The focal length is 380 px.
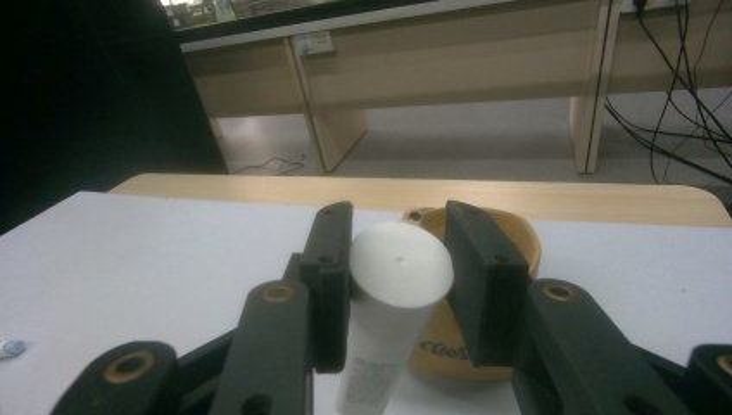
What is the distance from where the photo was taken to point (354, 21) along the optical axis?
1.36m

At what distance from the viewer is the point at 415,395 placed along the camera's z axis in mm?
214

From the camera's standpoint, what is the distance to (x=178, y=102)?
51.98 inches

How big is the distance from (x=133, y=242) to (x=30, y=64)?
968 mm

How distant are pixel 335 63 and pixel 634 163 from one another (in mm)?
1315

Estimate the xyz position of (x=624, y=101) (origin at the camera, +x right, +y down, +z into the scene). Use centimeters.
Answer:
(136.2, -56.2, 196.2)

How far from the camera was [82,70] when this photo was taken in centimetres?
112.4

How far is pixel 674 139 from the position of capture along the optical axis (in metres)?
1.62

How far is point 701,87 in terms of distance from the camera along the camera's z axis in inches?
49.22

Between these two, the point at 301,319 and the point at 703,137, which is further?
the point at 703,137

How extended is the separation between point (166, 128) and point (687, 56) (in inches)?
70.31

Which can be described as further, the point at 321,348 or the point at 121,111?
the point at 121,111

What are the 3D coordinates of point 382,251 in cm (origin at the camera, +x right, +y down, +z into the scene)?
(0.4, 1.1, 9.1)

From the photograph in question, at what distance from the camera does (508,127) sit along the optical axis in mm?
2036

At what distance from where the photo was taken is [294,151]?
2.25 metres

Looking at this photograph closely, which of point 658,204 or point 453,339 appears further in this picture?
point 658,204

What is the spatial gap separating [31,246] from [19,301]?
4.95 inches
